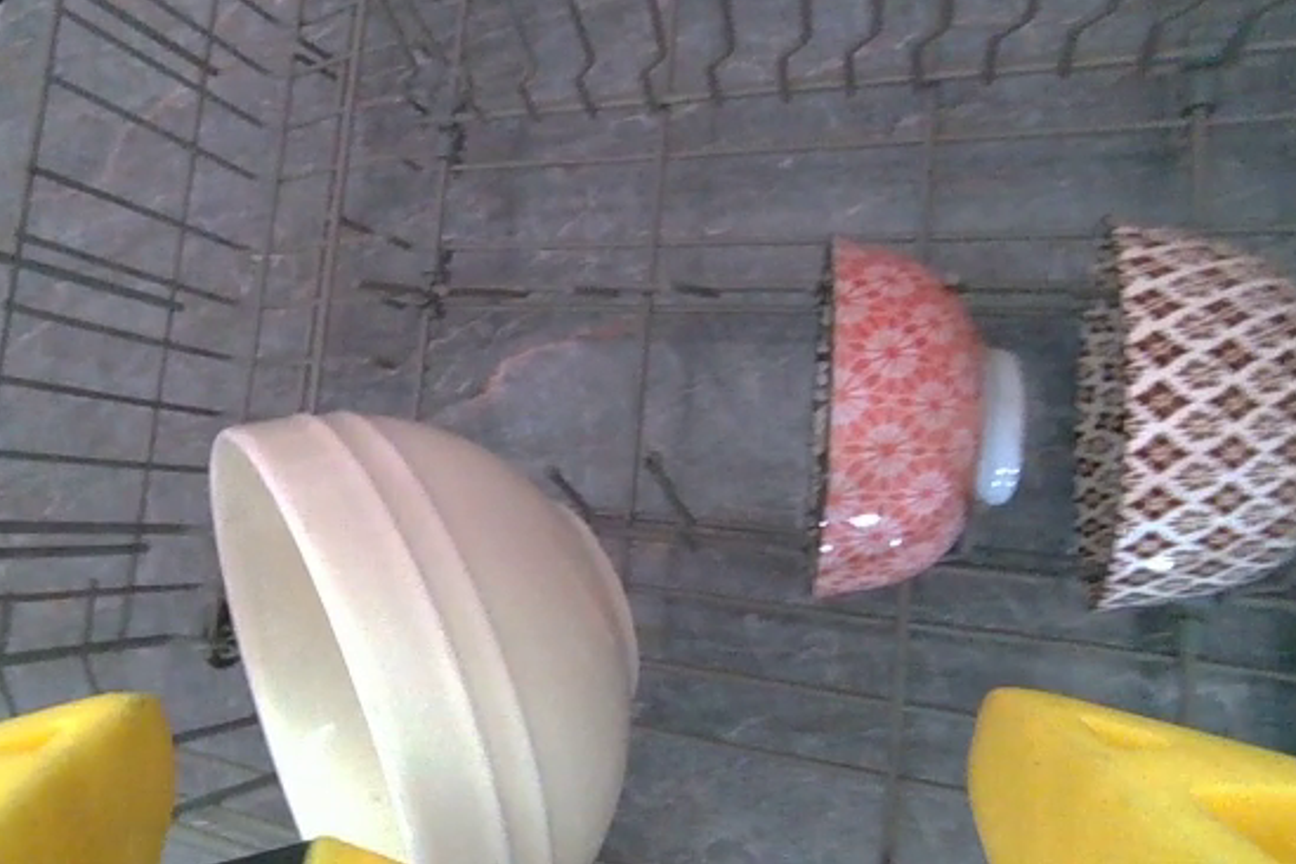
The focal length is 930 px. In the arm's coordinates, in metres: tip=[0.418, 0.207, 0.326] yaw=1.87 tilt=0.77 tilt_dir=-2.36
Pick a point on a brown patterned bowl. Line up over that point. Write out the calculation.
Brown patterned bowl: pixel (1195, 378)
Where the gripper would land: (881, 625)
Error right in the picture ≈ 0.091 m
Error up in the picture ≈ 0.063 m
Picture right, in the arm's axes = (cos(yaw), sin(yaw)) = (cos(1.87), sin(1.87)) = (-0.295, 0.956)
Picture up, in the arm's axes = (-sin(yaw), cos(yaw)) = (-0.956, -0.295)
Move = error right * picture right + error up * picture up = 0.091 * (-0.295, 0.956) + 0.063 * (-0.956, -0.295) = (-0.087, 0.068) m
New position = tip + move = (0.418, 0.207) + (-0.087, 0.068) = (0.331, 0.275) m
Distance to move = sqrt((-0.087)^2 + 0.068^2) = 0.110 m
Lined up before moving (within 0.02 m)? 0.110 >= 0.02, so no
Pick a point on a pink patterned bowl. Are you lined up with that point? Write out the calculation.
Pink patterned bowl: pixel (921, 433)
Where the gripper would land: (881, 625)
Error right in the picture ≈ 0.028 m
Error up in the picture ≈ 0.055 m
Picture right, in the arm's axes = (cos(yaw), sin(yaw)) = (cos(1.87), sin(1.87)) = (-0.295, 0.956)
Picture up, in the arm's axes = (-sin(yaw), cos(yaw)) = (-0.956, -0.295)
Move = error right * picture right + error up * picture up = 0.028 * (-0.295, 0.956) + 0.055 * (-0.956, -0.295) = (-0.061, 0.011) m
New position = tip + move = (0.418, 0.207) + (-0.061, 0.011) = (0.357, 0.218) m
Distance to move = sqrt((-0.061)^2 + 0.011^2) = 0.062 m
Lined up (within 0.02 m)? 0.062 >= 0.02, so no
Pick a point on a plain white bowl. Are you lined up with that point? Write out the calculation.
Plain white bowl: pixel (433, 619)
Where the gripper would land: (881, 625)
Error right in the picture ≈ -0.038 m
Error up in the picture ≈ 0.011 m
Picture right, in the arm's axes = (cos(yaw), sin(yaw)) = (cos(1.87), sin(1.87)) = (-0.295, 0.956)
Picture up, in the arm's axes = (-sin(yaw), cos(yaw)) = (-0.956, -0.295)
Move = error right * picture right + error up * picture up = -0.038 * (-0.295, 0.956) + 0.011 * (-0.956, -0.295) = (0.001, -0.040) m
New position = tip + move = (0.418, 0.207) + (0.001, -0.040) = (0.419, 0.167) m
Distance to move = sqrt(0.001^2 + (-0.040)^2) = 0.040 m
Lined up (within 0.02 m)? 0.040 >= 0.02, so no
